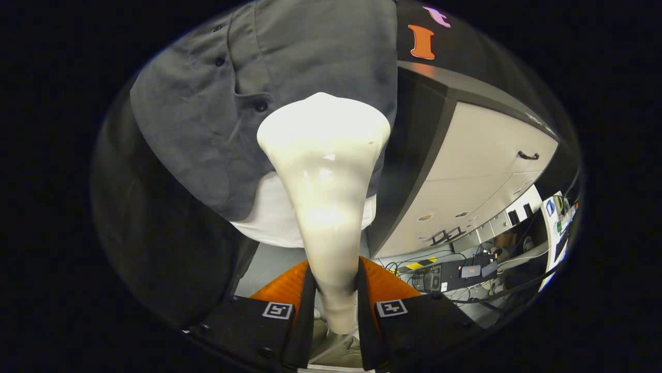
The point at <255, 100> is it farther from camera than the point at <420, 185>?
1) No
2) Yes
1
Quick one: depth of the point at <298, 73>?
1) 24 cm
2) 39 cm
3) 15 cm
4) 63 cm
3
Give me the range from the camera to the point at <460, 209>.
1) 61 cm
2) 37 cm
2
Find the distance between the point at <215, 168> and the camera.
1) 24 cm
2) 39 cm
1
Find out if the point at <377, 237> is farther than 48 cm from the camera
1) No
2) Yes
2
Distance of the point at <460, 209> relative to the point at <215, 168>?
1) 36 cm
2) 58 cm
2
